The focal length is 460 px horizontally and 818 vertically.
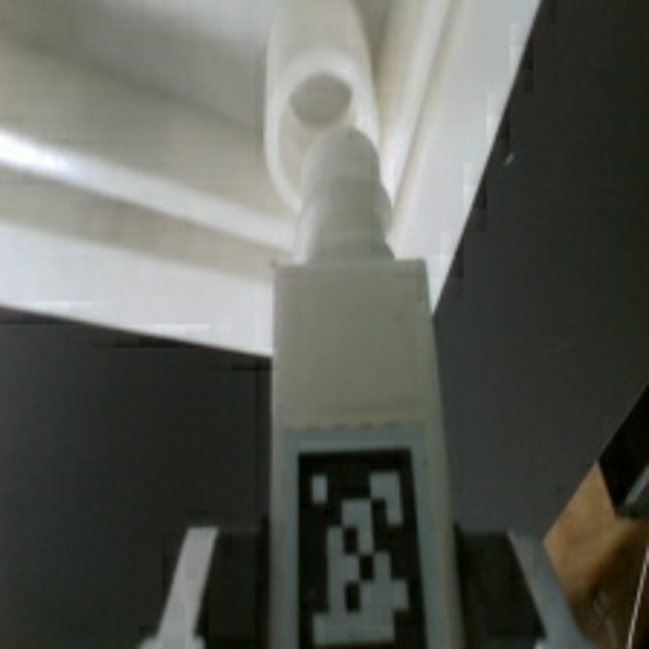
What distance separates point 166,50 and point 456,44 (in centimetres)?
8.9

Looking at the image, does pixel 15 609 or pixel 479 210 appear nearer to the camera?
pixel 479 210

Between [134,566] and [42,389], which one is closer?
[42,389]

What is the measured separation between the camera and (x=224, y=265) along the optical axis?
155 millimetres

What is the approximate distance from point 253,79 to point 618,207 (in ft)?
0.500

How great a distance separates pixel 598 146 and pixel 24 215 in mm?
203

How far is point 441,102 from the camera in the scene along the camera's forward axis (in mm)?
130

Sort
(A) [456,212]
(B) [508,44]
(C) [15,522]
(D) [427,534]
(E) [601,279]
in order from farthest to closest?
1. (C) [15,522]
2. (E) [601,279]
3. (A) [456,212]
4. (B) [508,44]
5. (D) [427,534]

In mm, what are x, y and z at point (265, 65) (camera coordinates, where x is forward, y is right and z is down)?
(150, -21, -47)

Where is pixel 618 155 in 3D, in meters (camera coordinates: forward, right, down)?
(0.181, 0.114, -0.036)

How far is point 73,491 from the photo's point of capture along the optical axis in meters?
0.232

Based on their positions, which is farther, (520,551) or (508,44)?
(508,44)

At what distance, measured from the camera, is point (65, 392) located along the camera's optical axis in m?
0.204

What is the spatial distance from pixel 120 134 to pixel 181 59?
0.023m

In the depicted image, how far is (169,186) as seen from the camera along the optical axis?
5.55 inches

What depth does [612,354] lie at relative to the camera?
23.0cm

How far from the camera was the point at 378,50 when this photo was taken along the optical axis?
150 millimetres

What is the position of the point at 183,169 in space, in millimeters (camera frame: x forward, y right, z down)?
(146, -46, -27)

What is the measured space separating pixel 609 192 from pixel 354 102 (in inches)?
4.72

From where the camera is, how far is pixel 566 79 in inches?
6.52

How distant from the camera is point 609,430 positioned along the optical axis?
0.838 ft

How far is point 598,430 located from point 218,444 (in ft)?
0.675

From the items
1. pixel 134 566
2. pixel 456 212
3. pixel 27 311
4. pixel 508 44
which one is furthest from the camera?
pixel 134 566
